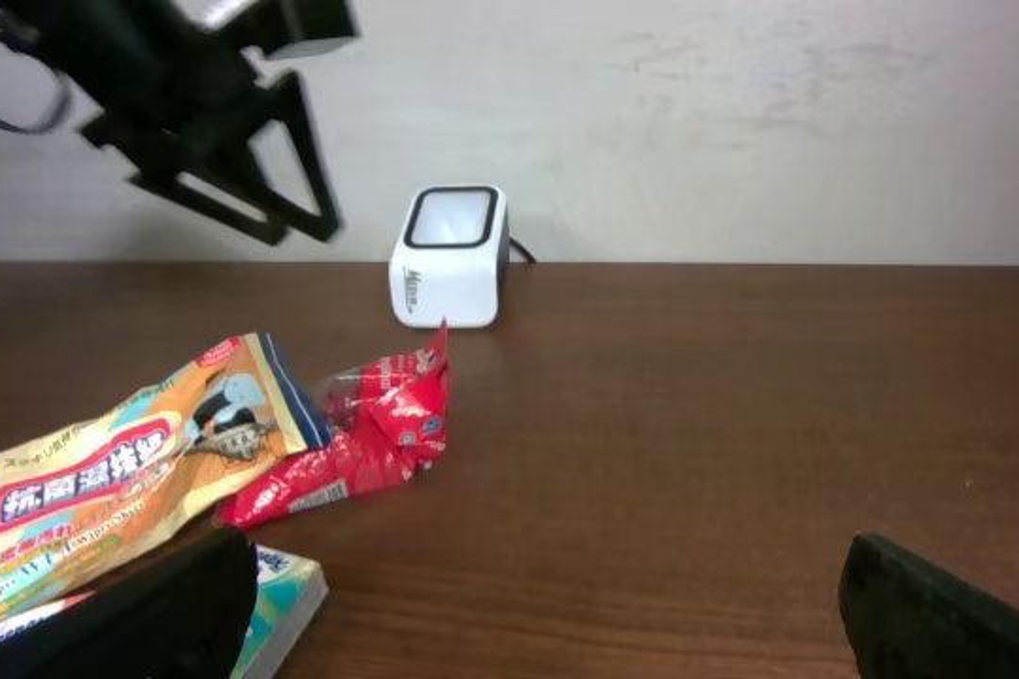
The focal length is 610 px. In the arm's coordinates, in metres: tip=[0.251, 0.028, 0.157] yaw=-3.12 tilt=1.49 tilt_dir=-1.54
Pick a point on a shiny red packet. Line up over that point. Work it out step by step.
Shiny red packet: at (382, 402)
Spot straight below the gripper: below the image
Gap right in the image: about -0.101 m
Gap up in the image: about 0.218 m
Image right, in the arm's axes = (cos(yaw), sin(yaw)) = (cos(-3.12), sin(-3.12)) = (-1.000, -0.022)
Image up, in the arm's axes = (-sin(yaw), cos(yaw)) = (0.022, -1.000)
Move = gap right * image right + gap up * image up = -0.101 * (-1.000, -0.022) + 0.218 * (0.022, -1.000) = (0.106, -0.216) m
New position = tip + move = (0.251, 0.028) + (0.106, -0.216) = (0.357, -0.188) m
Length of the move = sqrt(0.106^2 + (-0.216)^2) = 0.241 m
Lined up before moving (within 0.02 m)? 0.241 >= 0.02, so no
